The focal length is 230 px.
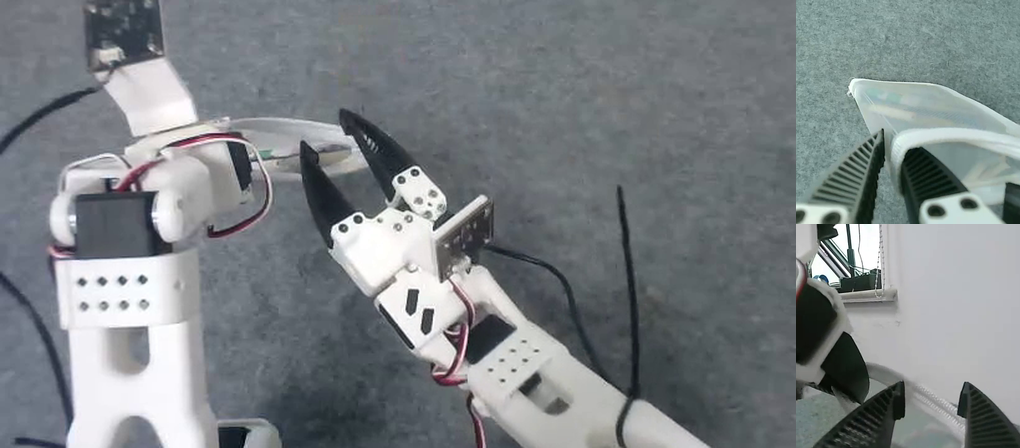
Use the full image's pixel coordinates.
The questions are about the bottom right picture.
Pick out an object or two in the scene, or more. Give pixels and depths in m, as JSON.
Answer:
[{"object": "white wall", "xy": [987, 293], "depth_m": 0.443}]

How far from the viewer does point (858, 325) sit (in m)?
0.814

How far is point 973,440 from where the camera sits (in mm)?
81

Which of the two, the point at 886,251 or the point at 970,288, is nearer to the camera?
the point at 970,288

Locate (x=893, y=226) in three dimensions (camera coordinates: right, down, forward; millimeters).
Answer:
(-38, -285, 620)

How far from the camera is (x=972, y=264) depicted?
0.461m

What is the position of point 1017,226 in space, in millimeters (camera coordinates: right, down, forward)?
(187, -188, 391)

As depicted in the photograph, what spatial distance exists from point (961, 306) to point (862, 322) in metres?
0.400

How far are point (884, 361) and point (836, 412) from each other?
9.64 inches

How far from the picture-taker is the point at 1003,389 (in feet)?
1.465

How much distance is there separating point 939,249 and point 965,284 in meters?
0.105

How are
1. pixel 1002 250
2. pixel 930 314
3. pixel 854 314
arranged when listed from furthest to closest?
pixel 854 314
pixel 930 314
pixel 1002 250

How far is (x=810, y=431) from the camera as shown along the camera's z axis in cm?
45.1

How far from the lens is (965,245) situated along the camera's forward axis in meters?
0.469

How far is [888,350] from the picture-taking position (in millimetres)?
710

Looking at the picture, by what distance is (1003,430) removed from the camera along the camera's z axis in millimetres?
84

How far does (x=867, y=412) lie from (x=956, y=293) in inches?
17.07

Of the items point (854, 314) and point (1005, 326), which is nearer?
point (1005, 326)
